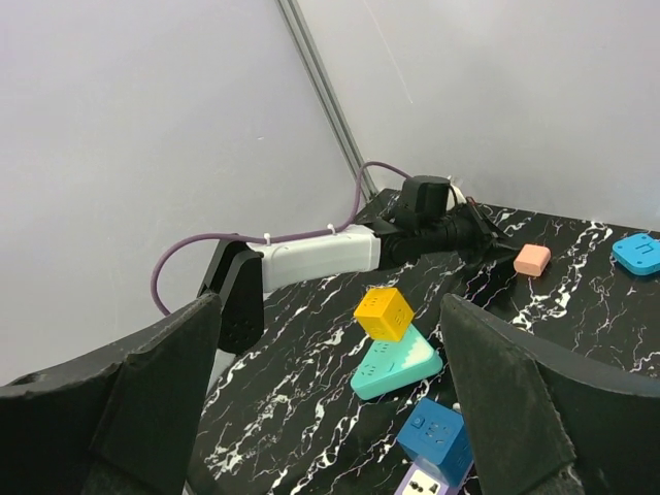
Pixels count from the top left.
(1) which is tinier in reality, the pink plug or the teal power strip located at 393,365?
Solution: pink plug
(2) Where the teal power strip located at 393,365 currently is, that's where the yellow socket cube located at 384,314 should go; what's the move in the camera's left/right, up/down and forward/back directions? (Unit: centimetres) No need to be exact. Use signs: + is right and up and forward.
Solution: (1, -7, -1)
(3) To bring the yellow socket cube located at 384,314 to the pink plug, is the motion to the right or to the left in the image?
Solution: right
